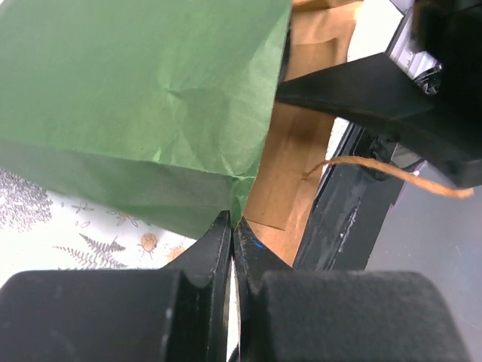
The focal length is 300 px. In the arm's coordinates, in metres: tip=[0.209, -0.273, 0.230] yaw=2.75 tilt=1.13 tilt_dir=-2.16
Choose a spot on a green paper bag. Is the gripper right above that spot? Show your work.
Green paper bag: at (136, 103)
Spot straight below the gripper: (165, 235)
Gap right in the image ~ -0.051 m
Gap up in the image ~ 0.047 m
Image right, in the arm's axes = (cos(yaw), sin(yaw)) = (cos(2.75), sin(2.75)) = (-0.924, 0.382)
Image up, in the arm's axes = (-sin(yaw), cos(yaw)) = (-0.382, -0.924)
Move = gap right * image right + gap up * image up = -0.051 * (-0.924, 0.382) + 0.047 * (-0.382, -0.924) = (0.029, -0.063) m
New position = tip + move = (0.209, -0.273) + (0.029, -0.063) = (0.238, -0.336) m
Distance to move = sqrt(0.029**2 + (-0.063)**2) = 0.069 m
Lined up (within 0.02 m)? 0.069 >= 0.02, so no
